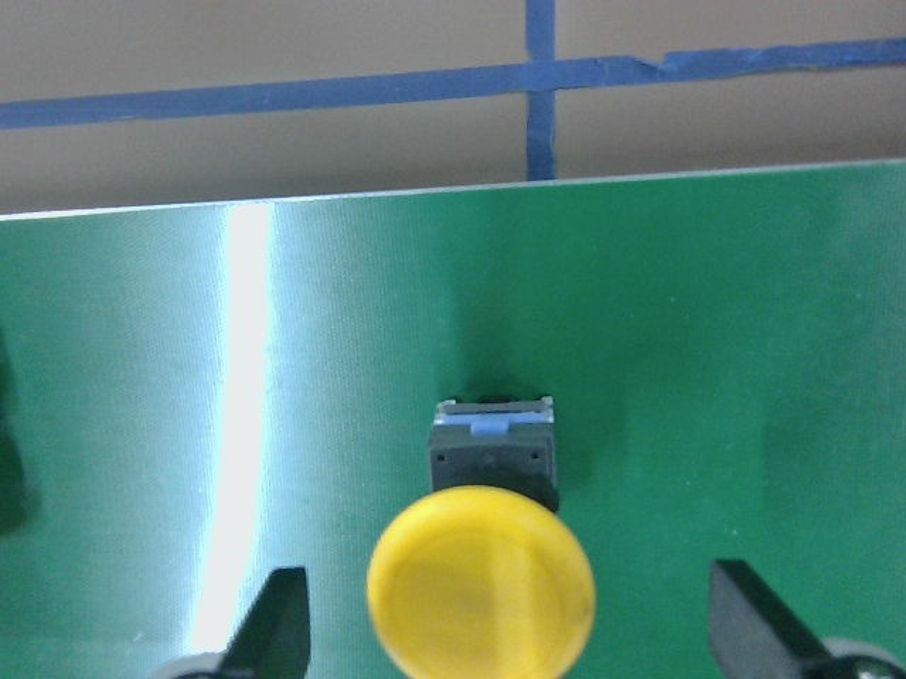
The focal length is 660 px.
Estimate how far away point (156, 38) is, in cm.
24.2
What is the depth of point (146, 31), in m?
0.24
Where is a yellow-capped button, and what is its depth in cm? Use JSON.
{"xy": [483, 583], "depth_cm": 14.7}
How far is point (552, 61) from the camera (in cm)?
22.7
